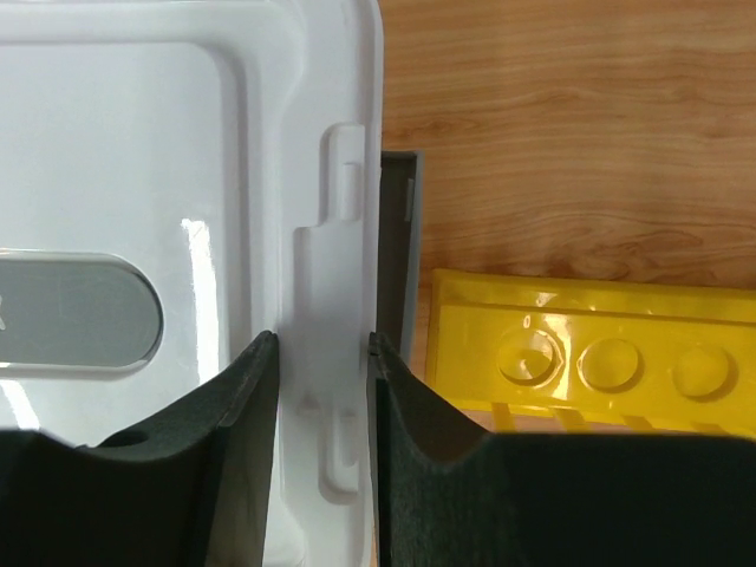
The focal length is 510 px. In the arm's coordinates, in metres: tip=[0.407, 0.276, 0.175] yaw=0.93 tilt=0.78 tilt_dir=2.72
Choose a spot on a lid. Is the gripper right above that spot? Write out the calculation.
Lid: at (115, 152)
Where the gripper would land: (324, 347)
Error right in the image ≈ -0.064 m
Error up in the image ≈ 0.058 m
Image right, in the arm's axes = (cos(yaw), sin(yaw)) = (cos(0.93), sin(0.93)) = (0.598, 0.802)
Image up, in the arm's axes = (-sin(yaw), cos(yaw)) = (-0.802, 0.598)
Move = error right * image right + error up * image up = -0.064 * (0.598, 0.802) + 0.058 * (-0.802, 0.598) = (-0.085, -0.017) m
Target = tip + move = (0.407, 0.276) + (-0.085, -0.017) = (0.322, 0.259) m
Length of the move = sqrt((-0.085)^2 + (-0.017)^2) = 0.087 m
Lined up (within 0.02 m)? 0.087 >= 0.02, so no
